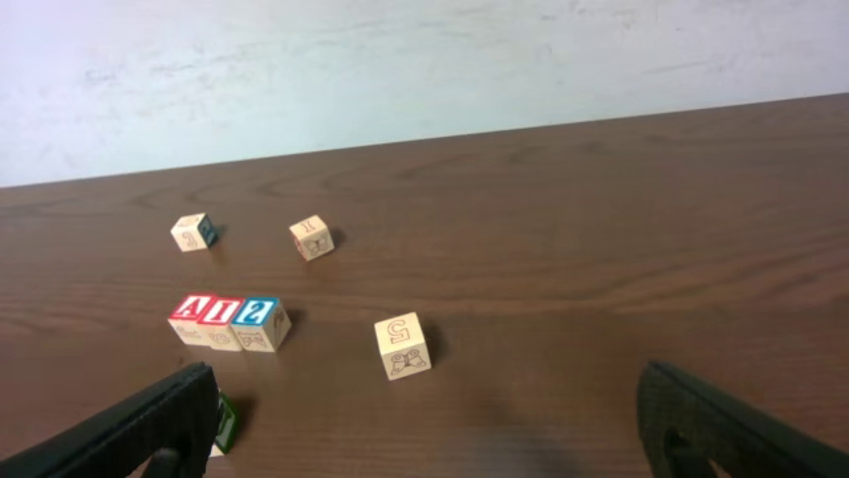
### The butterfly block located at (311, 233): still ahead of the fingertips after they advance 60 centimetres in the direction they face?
no

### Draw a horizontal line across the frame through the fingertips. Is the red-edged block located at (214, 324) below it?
no

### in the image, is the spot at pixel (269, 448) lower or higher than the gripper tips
lower

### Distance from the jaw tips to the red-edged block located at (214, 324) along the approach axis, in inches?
7.7 inches

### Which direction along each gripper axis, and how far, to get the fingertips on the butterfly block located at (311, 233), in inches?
4.2 inches to the left, then 3.8 inches down, then 11.9 inches forward

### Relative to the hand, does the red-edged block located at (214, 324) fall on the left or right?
left

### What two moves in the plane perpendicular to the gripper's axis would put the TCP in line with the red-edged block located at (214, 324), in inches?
6.2 inches to the left, then 4.9 inches down

